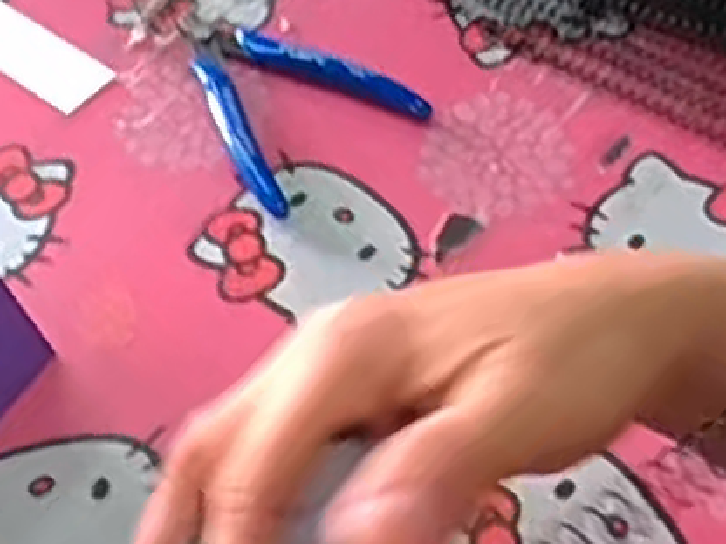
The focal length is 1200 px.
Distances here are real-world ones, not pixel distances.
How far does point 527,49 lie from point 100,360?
0.233 meters

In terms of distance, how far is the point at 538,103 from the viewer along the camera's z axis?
0.515 m

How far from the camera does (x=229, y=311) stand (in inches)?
17.98

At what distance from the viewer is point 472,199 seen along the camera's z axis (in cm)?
48.5

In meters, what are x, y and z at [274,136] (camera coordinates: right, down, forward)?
(-0.037, -0.058, 0.504)

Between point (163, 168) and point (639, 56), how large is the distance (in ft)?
0.699

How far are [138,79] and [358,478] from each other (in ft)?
1.116

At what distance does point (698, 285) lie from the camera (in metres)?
0.280

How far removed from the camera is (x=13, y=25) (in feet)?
1.784

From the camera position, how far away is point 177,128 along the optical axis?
50.8 cm

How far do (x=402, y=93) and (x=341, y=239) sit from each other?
0.076 meters

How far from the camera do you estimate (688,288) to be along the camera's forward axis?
27.8cm

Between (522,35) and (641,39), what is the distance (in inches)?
2.05

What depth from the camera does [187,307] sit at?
0.457 metres

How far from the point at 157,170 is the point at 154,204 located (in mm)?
19

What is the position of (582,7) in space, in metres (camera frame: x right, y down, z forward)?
(0.100, -0.121, 0.539)

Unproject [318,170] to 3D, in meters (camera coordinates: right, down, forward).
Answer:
(-0.018, -0.042, 0.491)

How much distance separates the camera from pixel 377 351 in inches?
10.02
